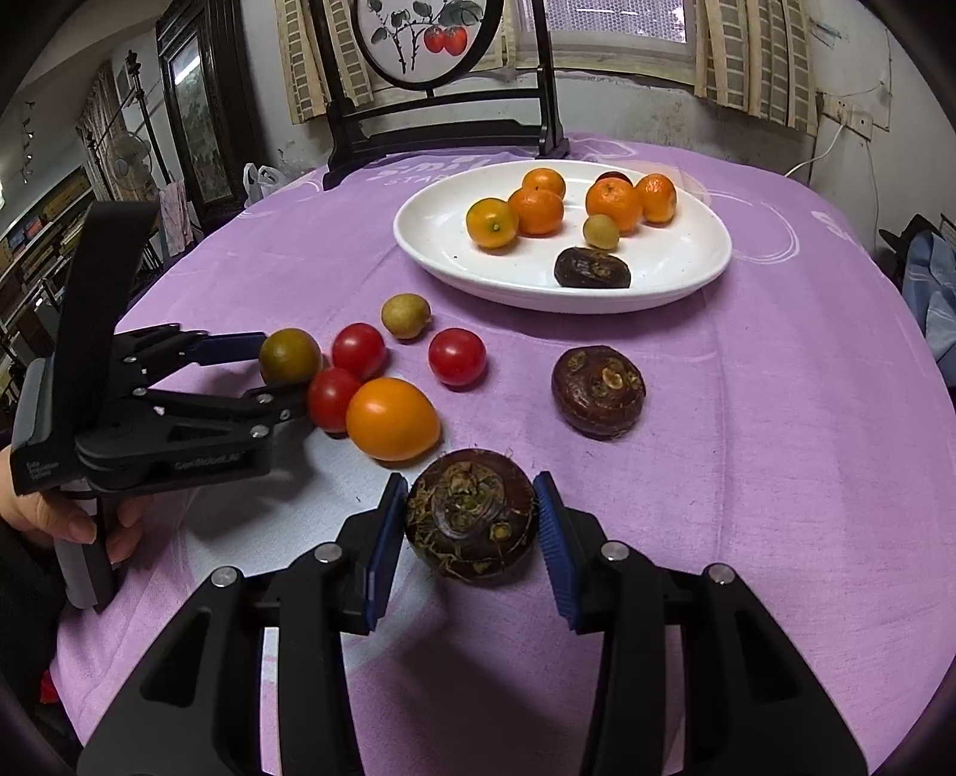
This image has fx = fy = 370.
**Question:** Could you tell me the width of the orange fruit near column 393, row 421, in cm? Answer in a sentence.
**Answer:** The orange fruit near column 393, row 421 has a width of 3.5 cm.

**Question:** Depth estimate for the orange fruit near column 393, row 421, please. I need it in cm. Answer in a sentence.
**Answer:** The orange fruit near column 393, row 421 sits 14.1 cm from the camera.

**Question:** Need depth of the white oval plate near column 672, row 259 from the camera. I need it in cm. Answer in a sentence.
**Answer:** Seen from the camera, the white oval plate near column 672, row 259 lies at a depth of 22.7 cm.

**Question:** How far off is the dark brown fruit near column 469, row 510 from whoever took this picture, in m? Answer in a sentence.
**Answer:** The camera is separated from the dark brown fruit near column 469, row 510 by 0.102 m.

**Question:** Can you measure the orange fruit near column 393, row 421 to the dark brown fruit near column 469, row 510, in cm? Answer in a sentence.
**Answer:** In the real scene, the orange fruit near column 393, row 421 and the dark brown fruit near column 469, row 510 are separated by 5.4 cm, point to point.

